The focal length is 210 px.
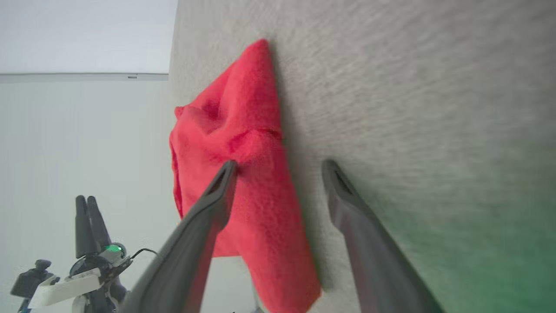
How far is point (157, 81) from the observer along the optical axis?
95.9 centimetres

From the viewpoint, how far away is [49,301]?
236mm

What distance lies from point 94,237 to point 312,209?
356mm

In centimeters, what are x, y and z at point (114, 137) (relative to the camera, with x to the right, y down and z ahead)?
(-66.2, -6.8, 84.7)

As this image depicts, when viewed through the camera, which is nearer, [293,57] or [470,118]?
[470,118]

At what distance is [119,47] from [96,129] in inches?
13.90

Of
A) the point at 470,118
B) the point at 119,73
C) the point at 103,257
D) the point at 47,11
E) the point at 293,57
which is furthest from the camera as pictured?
the point at 119,73

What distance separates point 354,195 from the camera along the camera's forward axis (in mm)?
83

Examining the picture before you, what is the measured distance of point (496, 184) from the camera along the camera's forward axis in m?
0.055

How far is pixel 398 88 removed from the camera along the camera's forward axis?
6.9 cm

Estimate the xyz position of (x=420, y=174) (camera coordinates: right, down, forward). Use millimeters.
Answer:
(48, 7, 69)

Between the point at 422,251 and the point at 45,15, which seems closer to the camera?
the point at 422,251

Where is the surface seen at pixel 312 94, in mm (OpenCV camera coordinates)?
(17, -29, 103)

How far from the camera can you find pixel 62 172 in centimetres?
74.5

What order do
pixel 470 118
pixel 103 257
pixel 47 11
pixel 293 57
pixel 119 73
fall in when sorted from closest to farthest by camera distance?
pixel 470 118, pixel 293 57, pixel 103 257, pixel 47 11, pixel 119 73

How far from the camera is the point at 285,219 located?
118 mm

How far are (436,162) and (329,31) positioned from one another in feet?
0.206

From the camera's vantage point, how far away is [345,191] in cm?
8.7

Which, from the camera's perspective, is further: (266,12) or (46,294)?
(46,294)

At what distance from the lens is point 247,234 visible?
124mm

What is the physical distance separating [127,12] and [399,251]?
804mm

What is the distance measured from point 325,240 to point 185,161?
13.6 cm

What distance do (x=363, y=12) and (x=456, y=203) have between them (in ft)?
0.229
